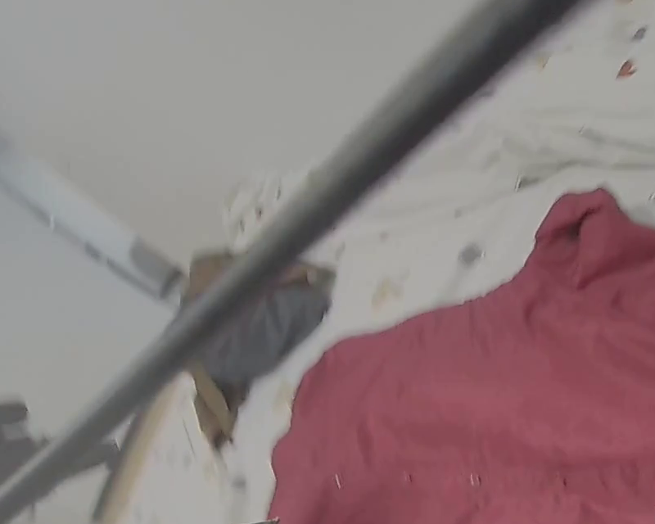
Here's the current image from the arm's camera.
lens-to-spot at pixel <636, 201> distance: 40.1 centimetres
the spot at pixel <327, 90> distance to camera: 127.6 centimetres
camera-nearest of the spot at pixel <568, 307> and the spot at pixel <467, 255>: the spot at pixel <568, 307>
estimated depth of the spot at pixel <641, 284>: 32.1 centimetres
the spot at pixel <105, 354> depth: 284.5 centimetres
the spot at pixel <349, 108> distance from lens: 128.9 centimetres
